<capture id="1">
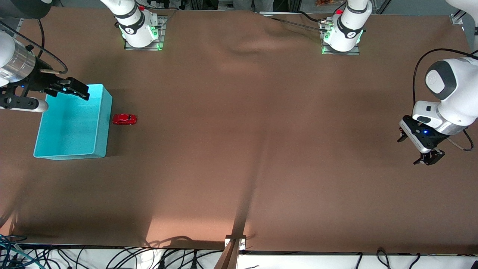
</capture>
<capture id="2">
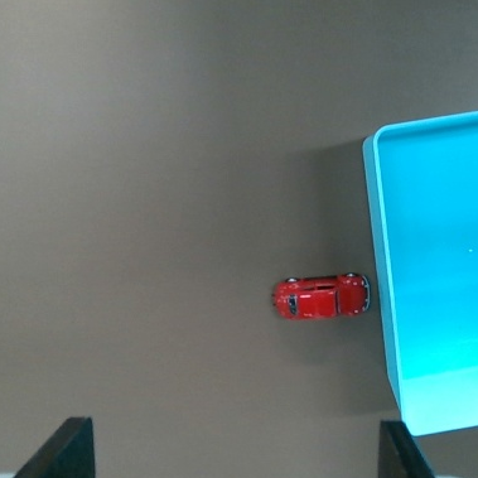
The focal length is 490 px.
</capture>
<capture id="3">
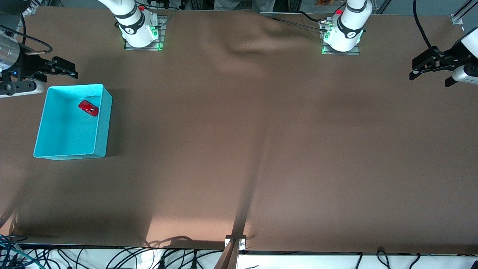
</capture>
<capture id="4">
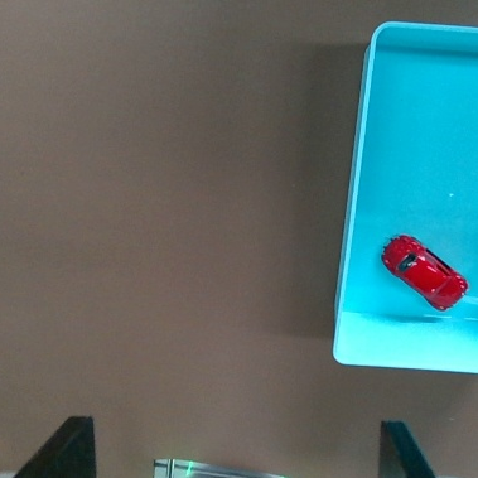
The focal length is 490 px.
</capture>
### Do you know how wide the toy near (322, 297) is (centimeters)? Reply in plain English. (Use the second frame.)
The true width of the toy near (322, 297) is 4.5 centimetres.

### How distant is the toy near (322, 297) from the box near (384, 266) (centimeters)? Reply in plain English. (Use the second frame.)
The distance from the box near (384, 266) to the toy near (322, 297) is 7.9 centimetres.

